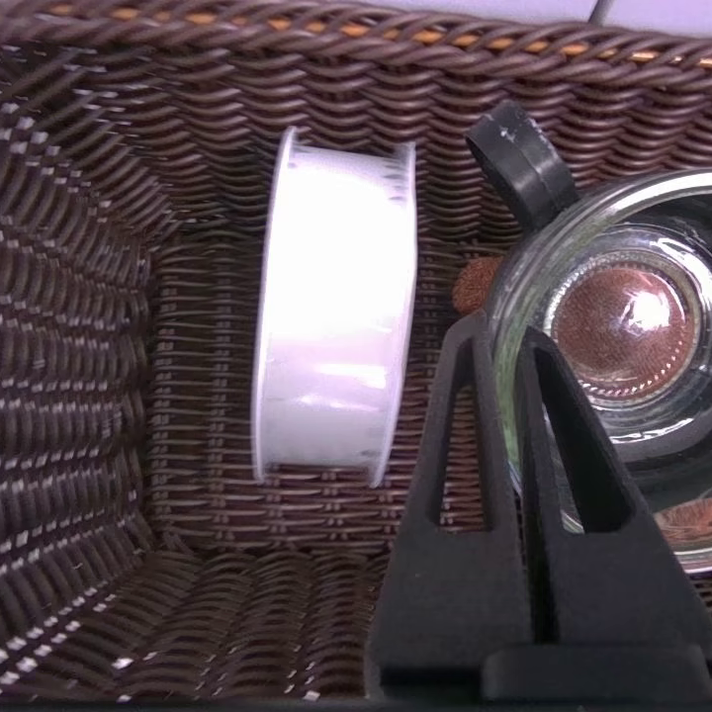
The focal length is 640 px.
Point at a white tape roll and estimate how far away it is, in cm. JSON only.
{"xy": [333, 306], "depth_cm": 16.2}
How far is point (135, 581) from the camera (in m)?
0.213
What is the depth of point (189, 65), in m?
0.181
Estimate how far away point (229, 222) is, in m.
0.256
